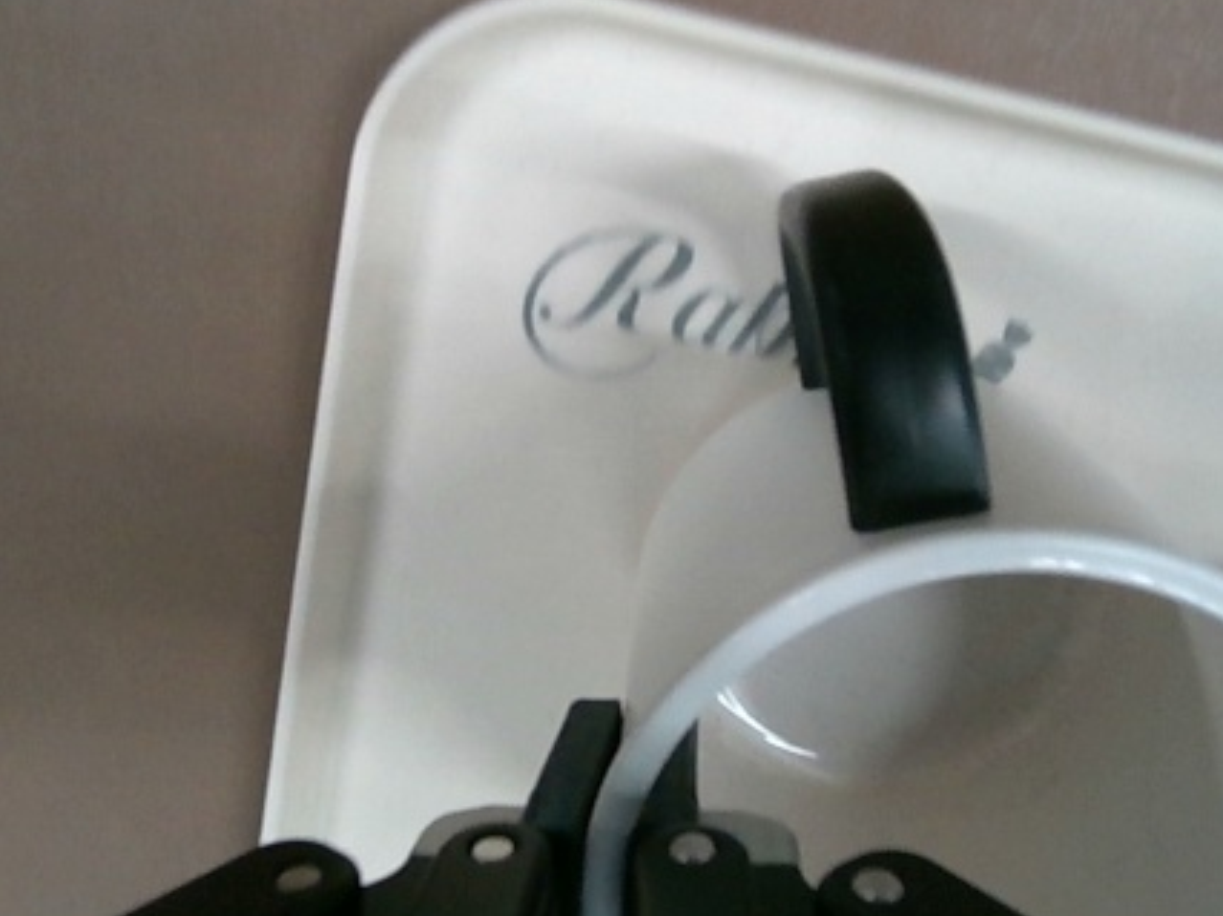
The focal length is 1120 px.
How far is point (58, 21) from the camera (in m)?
0.172
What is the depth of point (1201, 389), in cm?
19.5
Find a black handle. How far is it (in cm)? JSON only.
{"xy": [879, 343], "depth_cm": 11.7}
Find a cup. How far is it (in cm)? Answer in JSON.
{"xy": [1020, 696], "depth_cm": 19.6}
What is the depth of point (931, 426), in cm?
11.7
